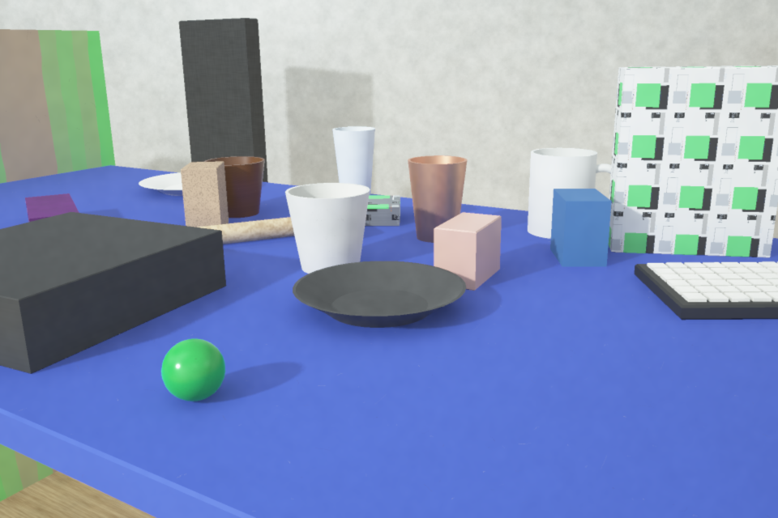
Operator: Need depth of the surface at [333, 261] from the camera. Use a full sentence.
Robot: The camera is separated from the surface at [333, 261] by 30.1 inches.
Operator: What's the range from the camera to the plate at [379, 292]? Use a full sentence.
Robot: The distance from the camera to the plate at [379, 292] is 27.7 inches.
Operator: Camera-to-surface at [476, 19] range? Use a full sentence.
Robot: The distance between the lens and the surface at [476, 19] is 122.1 inches.
